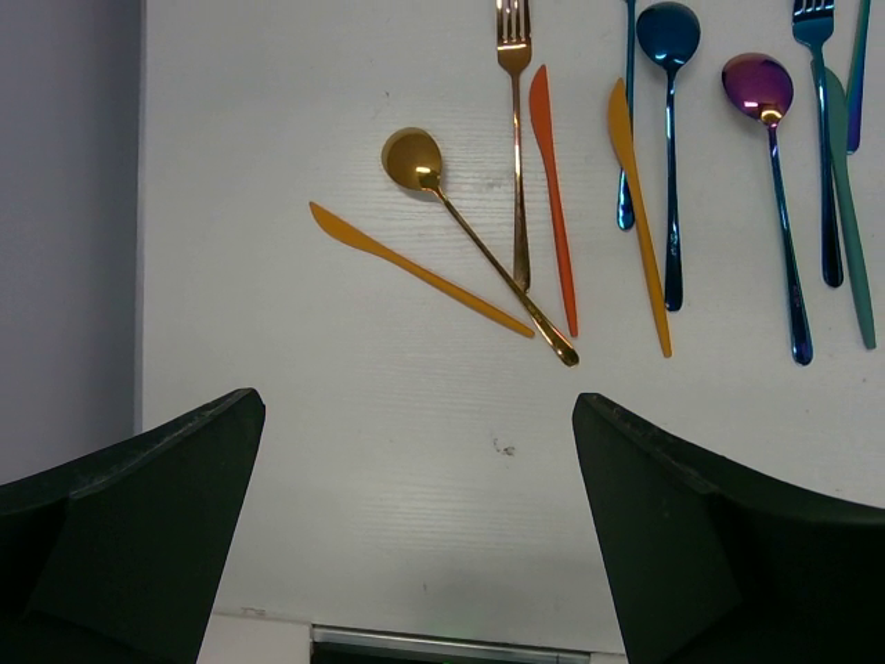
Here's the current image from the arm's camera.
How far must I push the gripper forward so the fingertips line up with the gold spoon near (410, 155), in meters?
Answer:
0.255
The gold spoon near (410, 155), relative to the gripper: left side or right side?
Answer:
left
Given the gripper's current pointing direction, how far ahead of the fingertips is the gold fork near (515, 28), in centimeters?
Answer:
31.8
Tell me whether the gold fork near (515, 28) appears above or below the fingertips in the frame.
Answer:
above
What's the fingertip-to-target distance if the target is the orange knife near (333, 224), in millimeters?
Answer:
272
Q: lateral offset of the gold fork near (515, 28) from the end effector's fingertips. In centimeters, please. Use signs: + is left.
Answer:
-5.8
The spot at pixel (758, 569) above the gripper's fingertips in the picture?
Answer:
no
